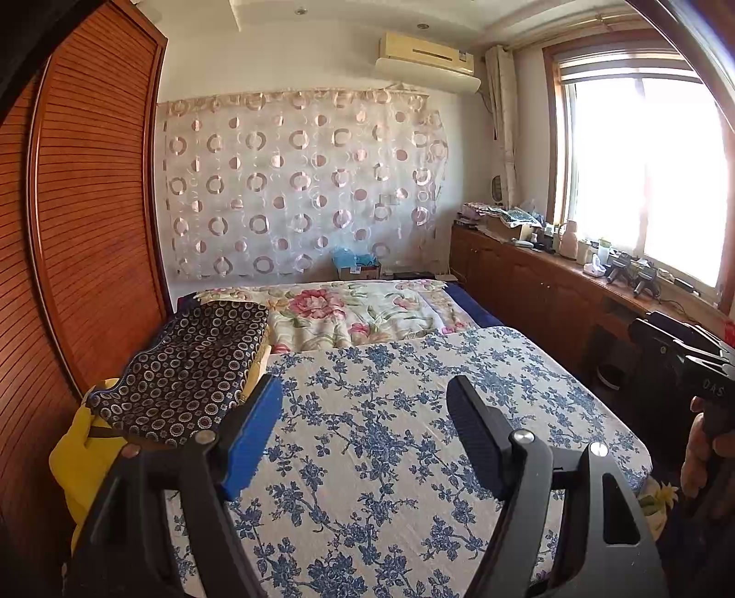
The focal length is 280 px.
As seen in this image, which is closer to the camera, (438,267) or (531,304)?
(531,304)

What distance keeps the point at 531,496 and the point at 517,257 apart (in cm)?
185.0

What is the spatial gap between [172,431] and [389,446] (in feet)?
0.847

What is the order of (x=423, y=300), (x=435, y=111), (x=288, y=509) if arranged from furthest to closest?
1. (x=435, y=111)
2. (x=423, y=300)
3. (x=288, y=509)

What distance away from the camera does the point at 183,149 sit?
1536 mm

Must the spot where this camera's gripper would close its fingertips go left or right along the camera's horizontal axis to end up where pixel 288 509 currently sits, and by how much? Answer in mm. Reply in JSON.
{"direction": "left", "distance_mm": 81}

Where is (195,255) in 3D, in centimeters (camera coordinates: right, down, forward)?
(-133.3, -38.2, 190.1)

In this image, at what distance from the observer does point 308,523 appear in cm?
21.7

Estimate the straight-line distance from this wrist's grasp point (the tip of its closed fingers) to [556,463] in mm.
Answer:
92

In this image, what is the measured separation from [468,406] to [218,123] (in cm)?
227.6

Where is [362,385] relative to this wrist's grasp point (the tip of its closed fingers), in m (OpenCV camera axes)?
(-0.005, 0.091, 0.296)

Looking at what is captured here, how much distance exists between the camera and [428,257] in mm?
2361

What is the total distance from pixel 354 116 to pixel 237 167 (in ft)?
3.091

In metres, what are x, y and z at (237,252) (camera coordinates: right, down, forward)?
(-0.984, -0.402, 1.983)

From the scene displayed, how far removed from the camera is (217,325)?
0.419 m

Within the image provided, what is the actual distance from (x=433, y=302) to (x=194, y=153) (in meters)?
1.962

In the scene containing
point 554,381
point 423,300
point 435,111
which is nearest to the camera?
point 554,381

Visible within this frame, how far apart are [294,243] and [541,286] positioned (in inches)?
68.66

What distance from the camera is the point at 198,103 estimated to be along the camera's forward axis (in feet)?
4.650

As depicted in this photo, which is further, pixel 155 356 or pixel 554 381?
pixel 554 381

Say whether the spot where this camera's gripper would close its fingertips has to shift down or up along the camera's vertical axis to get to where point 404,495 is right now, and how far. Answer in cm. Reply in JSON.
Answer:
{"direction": "down", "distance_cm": 17.2}

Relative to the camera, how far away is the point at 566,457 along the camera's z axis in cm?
6.0

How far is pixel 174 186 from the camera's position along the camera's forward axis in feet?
5.358

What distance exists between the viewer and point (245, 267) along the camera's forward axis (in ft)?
6.713

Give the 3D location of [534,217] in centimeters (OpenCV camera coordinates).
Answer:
(124.7, -64.3, 173.5)

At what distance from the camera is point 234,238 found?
6.346 ft

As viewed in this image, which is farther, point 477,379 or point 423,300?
point 423,300
